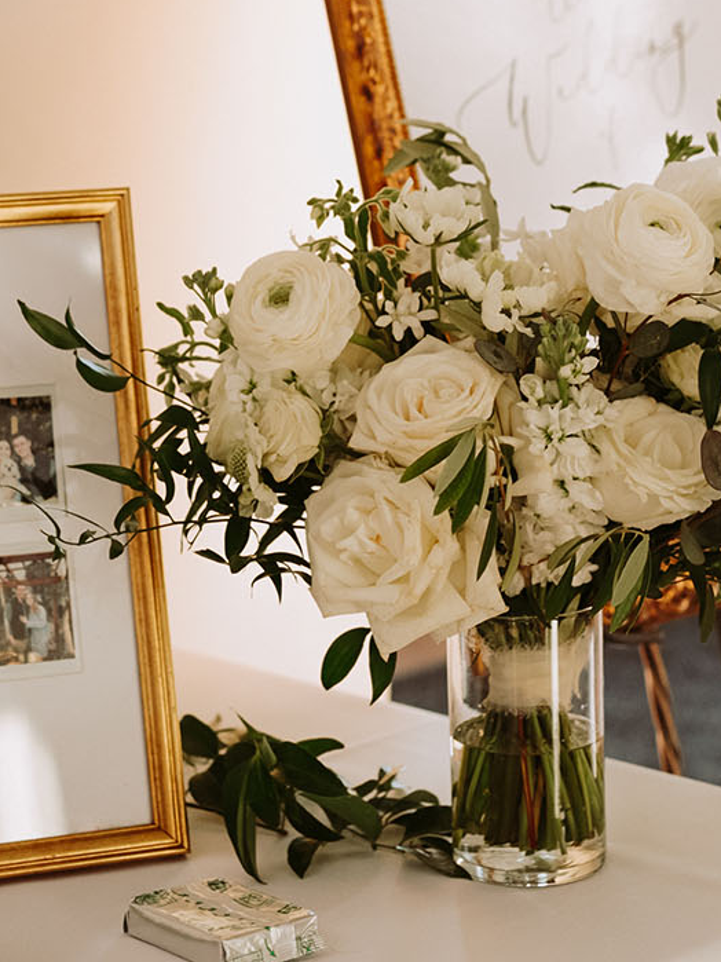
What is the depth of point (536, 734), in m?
1.20
